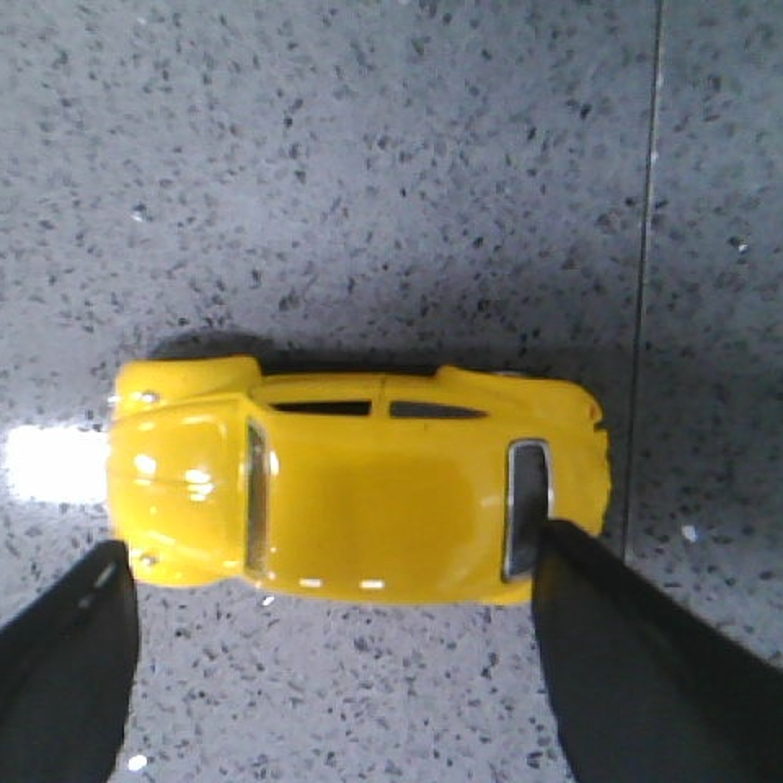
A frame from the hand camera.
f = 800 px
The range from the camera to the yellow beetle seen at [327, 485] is 15.1 cm.
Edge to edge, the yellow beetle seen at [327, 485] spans 4.4 cm.
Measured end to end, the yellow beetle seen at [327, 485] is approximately 10.2 cm.
